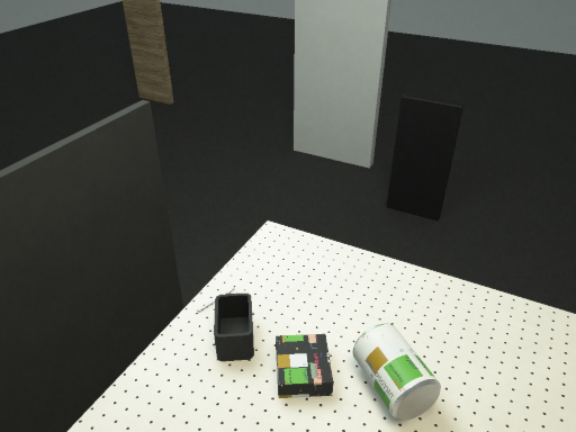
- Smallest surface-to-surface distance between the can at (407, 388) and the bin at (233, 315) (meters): 0.14
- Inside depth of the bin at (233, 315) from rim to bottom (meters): 0.05
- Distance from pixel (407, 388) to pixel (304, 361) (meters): 0.15
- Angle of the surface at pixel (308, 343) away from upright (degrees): 90
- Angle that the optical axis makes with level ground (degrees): 35
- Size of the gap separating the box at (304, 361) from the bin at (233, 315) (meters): 0.03
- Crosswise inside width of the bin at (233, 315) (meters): 0.05
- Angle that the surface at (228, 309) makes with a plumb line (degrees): 0
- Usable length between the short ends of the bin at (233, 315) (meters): 0.08
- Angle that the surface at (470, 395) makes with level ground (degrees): 0
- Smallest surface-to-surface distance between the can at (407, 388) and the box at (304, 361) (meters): 0.03
